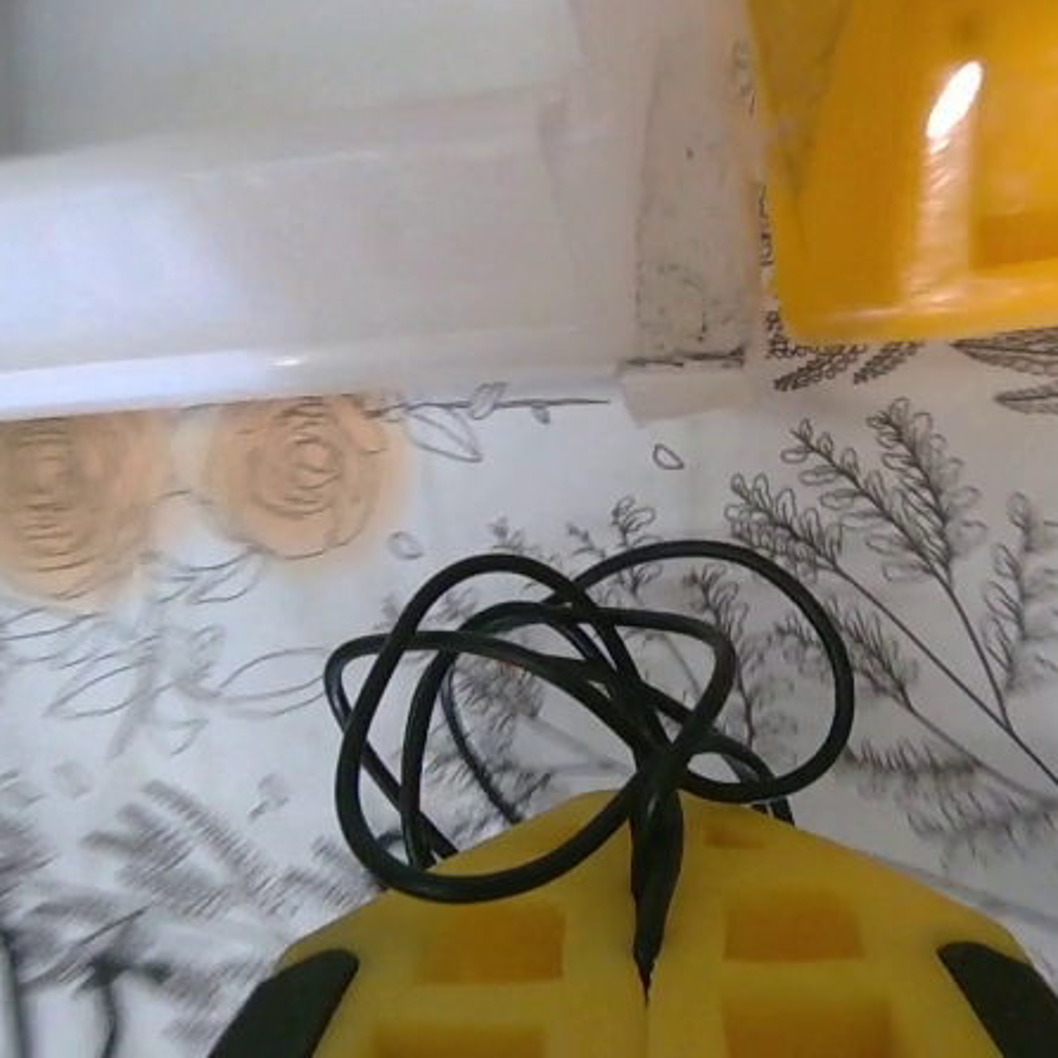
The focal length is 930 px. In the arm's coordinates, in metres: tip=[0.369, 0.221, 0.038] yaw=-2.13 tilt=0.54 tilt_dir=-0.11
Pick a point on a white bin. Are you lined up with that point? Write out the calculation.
White bin: at (224, 179)
Spot straight below the gripper: (687, 782)
Offset right in the picture ≈ -0.031 m
Offset up in the picture ≈ 0.062 m
Picture right, in the arm's axes = (cos(yaw), sin(yaw)) = (cos(-2.13), sin(-2.13)) = (-0.531, -0.848)
Picture up, in the arm's axes = (-sin(yaw), cos(yaw)) = (0.848, -0.531)
Move = offset right × picture right + offset up × picture up = -0.031 × (-0.531, -0.848) + 0.062 × (0.848, -0.531) = (0.069, -0.007) m
Goal = tip + move = (0.369, 0.221) + (0.069, -0.007) = (0.438, 0.214) m
Distance to move = √(0.069² + (-0.007)²) = 0.069 m
Lined up (within 0.02 m)? 0.069 ≥ 0.02, so no
